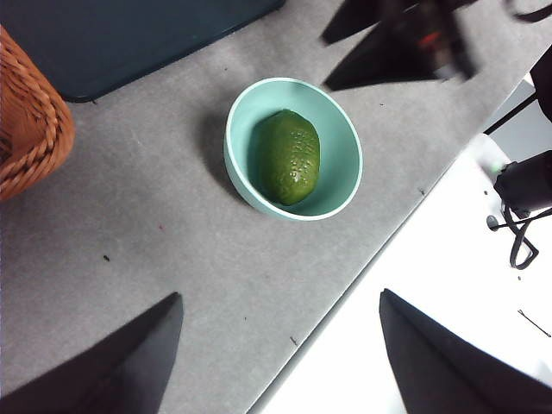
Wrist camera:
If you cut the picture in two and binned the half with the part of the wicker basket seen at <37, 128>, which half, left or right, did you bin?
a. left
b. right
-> a. left
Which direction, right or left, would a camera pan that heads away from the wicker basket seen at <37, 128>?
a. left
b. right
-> b. right
